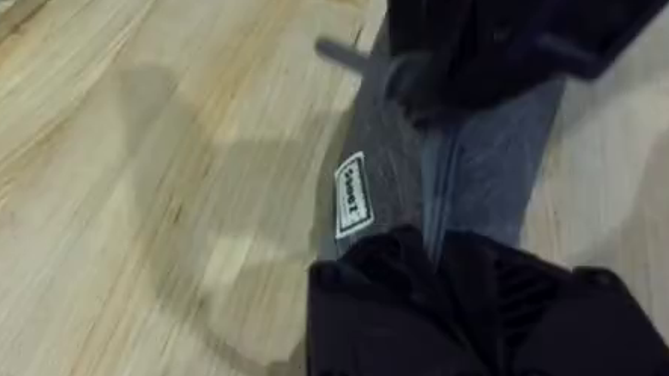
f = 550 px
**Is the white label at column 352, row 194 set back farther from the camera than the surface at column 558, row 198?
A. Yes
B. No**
B. No

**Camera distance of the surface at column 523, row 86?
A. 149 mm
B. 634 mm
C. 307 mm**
A. 149 mm

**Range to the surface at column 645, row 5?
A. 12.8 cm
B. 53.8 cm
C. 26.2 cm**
A. 12.8 cm

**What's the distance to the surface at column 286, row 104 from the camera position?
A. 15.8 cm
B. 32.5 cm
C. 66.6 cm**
B. 32.5 cm

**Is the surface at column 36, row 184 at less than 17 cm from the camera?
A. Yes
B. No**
B. No

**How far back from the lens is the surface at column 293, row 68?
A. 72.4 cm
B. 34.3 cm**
B. 34.3 cm

